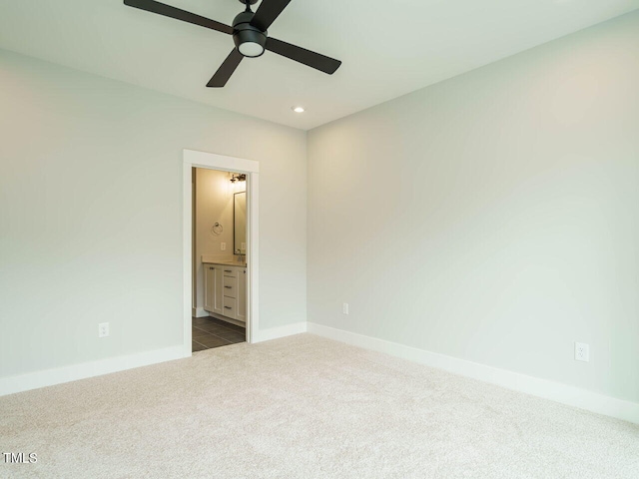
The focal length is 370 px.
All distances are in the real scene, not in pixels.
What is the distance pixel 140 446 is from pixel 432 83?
3.44 meters

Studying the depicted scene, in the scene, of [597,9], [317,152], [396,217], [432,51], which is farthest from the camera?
[317,152]

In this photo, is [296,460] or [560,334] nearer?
[296,460]

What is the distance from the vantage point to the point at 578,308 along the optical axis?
8.18 ft

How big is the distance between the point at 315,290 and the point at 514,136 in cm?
268

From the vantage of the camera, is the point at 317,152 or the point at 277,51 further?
the point at 317,152

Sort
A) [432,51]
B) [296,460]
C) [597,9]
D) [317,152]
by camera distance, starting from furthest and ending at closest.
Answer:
[317,152], [432,51], [597,9], [296,460]

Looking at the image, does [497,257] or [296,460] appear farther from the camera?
[497,257]

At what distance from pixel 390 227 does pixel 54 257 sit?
2.89 m

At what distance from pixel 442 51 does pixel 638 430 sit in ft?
9.03

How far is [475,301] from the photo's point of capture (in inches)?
119

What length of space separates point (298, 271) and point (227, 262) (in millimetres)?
1193

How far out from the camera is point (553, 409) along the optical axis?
8.06 feet

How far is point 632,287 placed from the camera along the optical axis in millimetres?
2289

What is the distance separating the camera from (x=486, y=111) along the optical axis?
2953mm

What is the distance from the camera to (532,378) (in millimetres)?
2689

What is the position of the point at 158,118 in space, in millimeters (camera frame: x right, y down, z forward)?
(-1493, -1123, 3422)

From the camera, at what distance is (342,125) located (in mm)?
4148

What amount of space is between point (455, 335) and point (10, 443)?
10.1 ft

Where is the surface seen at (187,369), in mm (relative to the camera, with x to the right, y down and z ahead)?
(-1150, 1133, 3213)

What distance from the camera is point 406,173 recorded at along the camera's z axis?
11.6 ft

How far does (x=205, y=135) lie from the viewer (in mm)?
3738

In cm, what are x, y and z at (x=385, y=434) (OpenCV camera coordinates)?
(38, 113, 213)
